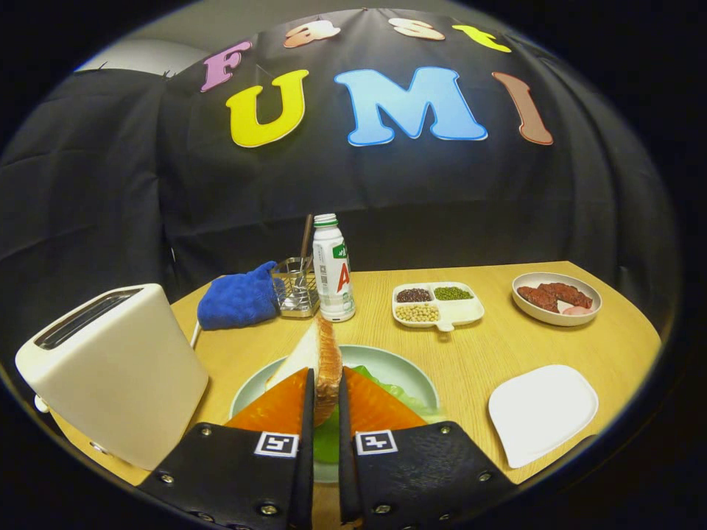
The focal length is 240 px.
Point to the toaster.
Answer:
[114,371]

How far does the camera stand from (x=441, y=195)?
0.550m

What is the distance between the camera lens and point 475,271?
0.565 m

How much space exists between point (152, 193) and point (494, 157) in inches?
47.70

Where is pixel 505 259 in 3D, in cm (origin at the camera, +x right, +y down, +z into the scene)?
(42.2, -2.2, 57.3)

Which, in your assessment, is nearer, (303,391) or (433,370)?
(303,391)

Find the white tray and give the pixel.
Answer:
(543, 413)

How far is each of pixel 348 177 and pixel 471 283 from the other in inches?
16.65

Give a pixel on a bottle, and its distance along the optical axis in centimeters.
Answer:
[333, 269], 38.5 centimeters

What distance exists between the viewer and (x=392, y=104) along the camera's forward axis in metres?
0.492

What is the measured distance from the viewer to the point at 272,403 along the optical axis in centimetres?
9.0

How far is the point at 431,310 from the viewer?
38.5cm

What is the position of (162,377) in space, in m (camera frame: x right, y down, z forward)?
(-0.174, 0.120, 0.145)

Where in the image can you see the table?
(513, 347)

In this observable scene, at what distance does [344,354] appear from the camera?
275 mm

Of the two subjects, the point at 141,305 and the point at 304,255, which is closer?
the point at 141,305

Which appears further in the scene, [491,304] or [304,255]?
[304,255]

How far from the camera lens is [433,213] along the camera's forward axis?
1.869ft

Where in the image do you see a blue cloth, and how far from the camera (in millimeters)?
(238,300), 389 millimeters

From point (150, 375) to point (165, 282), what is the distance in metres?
0.901

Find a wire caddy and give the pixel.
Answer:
[295,288]

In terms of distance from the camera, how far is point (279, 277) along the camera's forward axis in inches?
16.34

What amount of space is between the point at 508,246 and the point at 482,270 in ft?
0.369
